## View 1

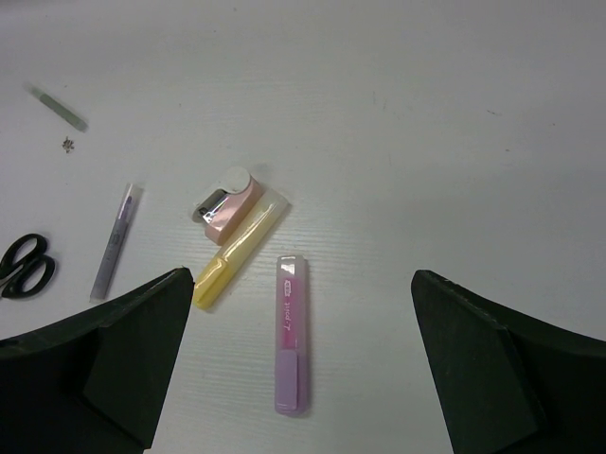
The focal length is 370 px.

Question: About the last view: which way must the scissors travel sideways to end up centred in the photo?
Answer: Right.

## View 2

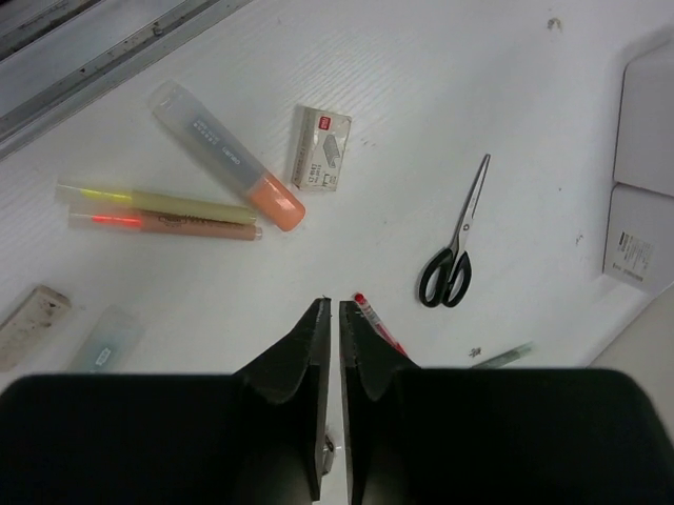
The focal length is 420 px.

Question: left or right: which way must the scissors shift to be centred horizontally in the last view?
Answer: Left.

